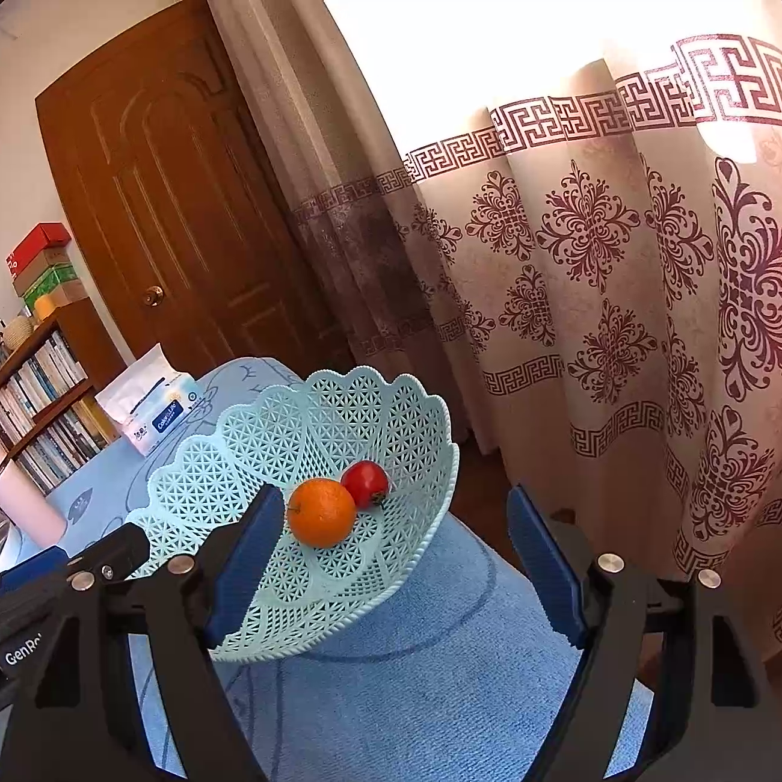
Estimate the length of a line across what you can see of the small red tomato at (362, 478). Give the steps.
Actual size ≈ 2.8 cm
Edge pixels: (353, 464), (380, 503)
Size in pixels = √((380 − 353)² + (503 − 464)²) = 47 px
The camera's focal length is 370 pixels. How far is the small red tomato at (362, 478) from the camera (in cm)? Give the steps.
Depth = focal length × actual size ÷ size in pixels = 370 × 2.8 ÷ 47 = 22.0 cm
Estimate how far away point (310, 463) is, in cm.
26.9
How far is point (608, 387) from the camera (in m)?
0.408
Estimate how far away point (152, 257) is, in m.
1.042
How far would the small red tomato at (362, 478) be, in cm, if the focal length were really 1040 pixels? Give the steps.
Depth = focal length × actual size ÷ size in pixels = 1040 × 2.8 ÷ 47 = 62.0 cm
